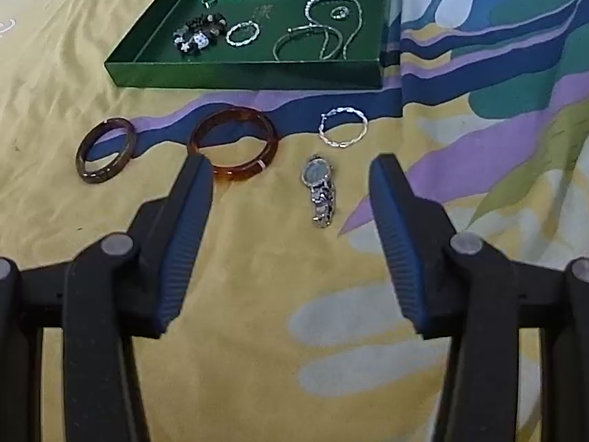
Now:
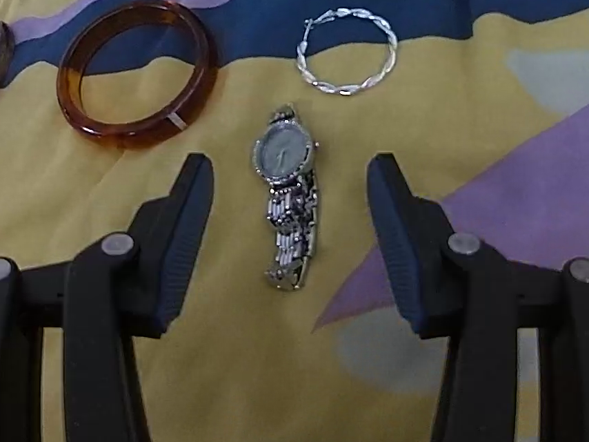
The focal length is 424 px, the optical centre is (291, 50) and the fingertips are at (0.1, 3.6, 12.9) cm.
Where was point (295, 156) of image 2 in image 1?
[322, 174]
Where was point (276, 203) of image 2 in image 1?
[315, 194]
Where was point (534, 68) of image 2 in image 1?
[432, 126]
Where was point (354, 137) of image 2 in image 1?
[349, 164]
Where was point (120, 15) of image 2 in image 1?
[217, 116]
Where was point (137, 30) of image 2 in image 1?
[227, 123]
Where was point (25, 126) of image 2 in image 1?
[162, 177]
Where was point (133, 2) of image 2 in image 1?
[224, 108]
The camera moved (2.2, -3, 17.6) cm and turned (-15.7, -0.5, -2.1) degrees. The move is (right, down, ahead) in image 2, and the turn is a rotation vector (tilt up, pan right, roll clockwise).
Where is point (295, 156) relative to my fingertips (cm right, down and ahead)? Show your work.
Match in image 1: (322, 174)
Lens distortion: small
Corrected for the turn = (322, 174) rotated by (15.7, 0.5, 2.1) degrees = (322, 56)
Parallax in y = 56 - 156 = -100 px
Pixels from centre = 56 - 50 = 6 px
Depth = (focal length * move down - pixels from centre * move ahead) / parallax = (424 * (-3) - 6 * 17.6) / (-100) = (-1272 - 105.6) / (-100) = -1377.6 / (-100) = 13.8 cm
Right of the camera = (x - centre x) * depth / focal length = (295 - 291) * 13.8 / 424 = 0.1 cm
Down from the camera = (y - centre y) * depth / focal length = (156 - 50) * 13.8 / 424 = 3.5 cm
From the fingertips = (right, down, depth) - fingertips = (0.1, 3.5, 13.8) - (0.1, 3.6, 12.9) = (0.0, -0.1, 0.9) cm
Between the fingers? maybe
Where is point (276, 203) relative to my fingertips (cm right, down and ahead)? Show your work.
Match in image 1: (315, 194)
Lens distortion: small
Corrected for the turn = (315, 194) rotated by (15.7, 0.5, 2.1) degrees = (314, 74)
Parallax in y = 74 - 203 = -129 px
Pixels from centre = 74 - 50 = 24 px
Depth = (focal length * move down - pixels from centre * move ahead) / parallax = (424 * (-3) - 24 * 17.6) / (-129) = (-1272 - 422.4) / (-129) = -1694.4 / (-129) = 13.1 cm
Right of the camera ~ -0.5 cm
Down from the camera ~ 4.9 cm
From the fingertips = (right, down, depth) - fingertips = (-0.5, 4.9, 13.1) - (0.1, 3.6, 12.9) = (-0.6, 1.3, 0.2) cm
Between the fingers? maybe
